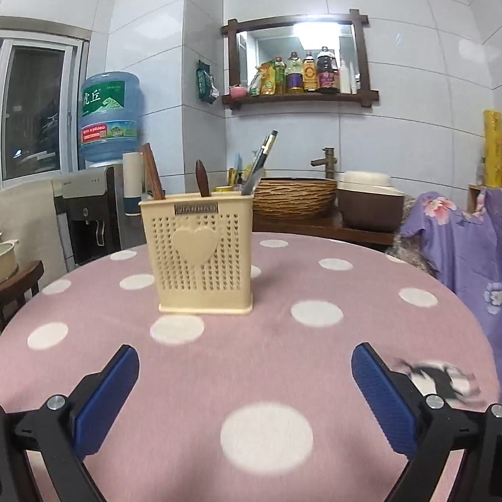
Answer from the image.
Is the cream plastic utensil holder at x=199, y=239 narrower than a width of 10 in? Yes
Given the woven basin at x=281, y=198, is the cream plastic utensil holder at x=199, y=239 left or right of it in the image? Left
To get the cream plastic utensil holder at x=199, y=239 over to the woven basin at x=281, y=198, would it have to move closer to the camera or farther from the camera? Farther
